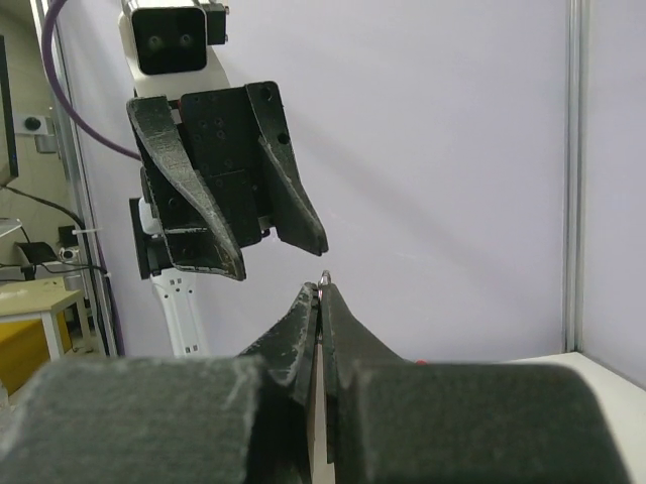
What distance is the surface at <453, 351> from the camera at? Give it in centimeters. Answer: Close to 89.9 cm.
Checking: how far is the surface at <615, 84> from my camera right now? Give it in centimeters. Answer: That's 72.9 cm.
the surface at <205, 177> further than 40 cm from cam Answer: No
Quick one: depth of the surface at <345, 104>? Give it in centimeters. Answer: Somewhere near 78.2 cm.
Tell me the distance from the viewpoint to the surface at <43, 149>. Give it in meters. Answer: Roughly 0.730 m from the viewpoint.
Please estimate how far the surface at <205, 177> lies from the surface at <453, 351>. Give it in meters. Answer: Straight line: 0.805 m.
